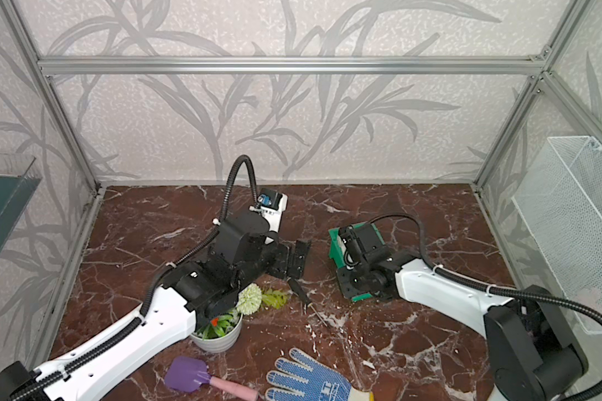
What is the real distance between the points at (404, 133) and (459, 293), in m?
0.697
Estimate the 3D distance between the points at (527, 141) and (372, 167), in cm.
40.7
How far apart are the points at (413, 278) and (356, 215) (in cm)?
54.1
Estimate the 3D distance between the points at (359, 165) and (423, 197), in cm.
20.9
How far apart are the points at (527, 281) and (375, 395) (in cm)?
55.4
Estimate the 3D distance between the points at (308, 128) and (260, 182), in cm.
23.5
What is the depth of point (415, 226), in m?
1.137
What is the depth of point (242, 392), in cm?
83.2
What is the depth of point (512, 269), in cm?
110.0
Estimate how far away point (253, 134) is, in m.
1.149
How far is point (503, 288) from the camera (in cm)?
53.4
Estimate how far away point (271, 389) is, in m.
0.850
